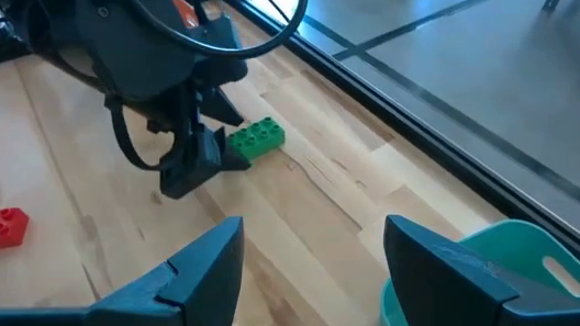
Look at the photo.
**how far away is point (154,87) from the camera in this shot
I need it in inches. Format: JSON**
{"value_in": 8.5}

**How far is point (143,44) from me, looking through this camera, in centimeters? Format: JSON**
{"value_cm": 20.9}

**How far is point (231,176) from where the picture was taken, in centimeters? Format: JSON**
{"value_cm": 38.8}

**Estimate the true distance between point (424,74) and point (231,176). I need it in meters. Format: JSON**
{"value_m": 1.796}

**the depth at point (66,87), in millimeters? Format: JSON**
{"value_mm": 486}

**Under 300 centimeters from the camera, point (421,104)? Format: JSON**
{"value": true}

